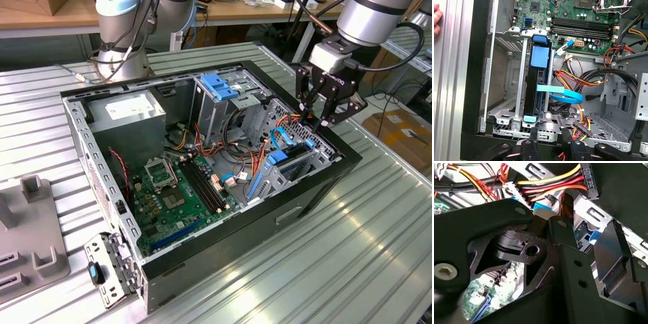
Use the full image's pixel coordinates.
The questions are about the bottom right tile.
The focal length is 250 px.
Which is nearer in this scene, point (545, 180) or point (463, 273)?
point (463, 273)

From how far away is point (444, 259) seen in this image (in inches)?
2.87

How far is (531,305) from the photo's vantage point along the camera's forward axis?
0.07 m

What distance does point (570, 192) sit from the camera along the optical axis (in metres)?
0.15

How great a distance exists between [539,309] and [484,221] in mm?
39

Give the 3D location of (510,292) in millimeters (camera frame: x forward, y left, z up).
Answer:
(404, 47, -78)

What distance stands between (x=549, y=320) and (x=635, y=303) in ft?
0.13

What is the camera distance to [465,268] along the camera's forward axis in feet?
0.24

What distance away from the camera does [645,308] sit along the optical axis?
0.09m

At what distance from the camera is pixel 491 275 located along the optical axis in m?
0.38

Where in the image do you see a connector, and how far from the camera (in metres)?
[586,178], 0.128 metres

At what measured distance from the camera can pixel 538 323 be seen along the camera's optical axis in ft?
0.23

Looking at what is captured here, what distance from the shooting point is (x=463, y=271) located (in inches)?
2.86

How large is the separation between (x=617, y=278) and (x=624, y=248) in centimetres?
1.9

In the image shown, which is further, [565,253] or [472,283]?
[472,283]

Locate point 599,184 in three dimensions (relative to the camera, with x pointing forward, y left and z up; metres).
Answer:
(0.143, -0.035, 0.035)

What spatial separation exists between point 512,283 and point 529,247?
0.951 ft
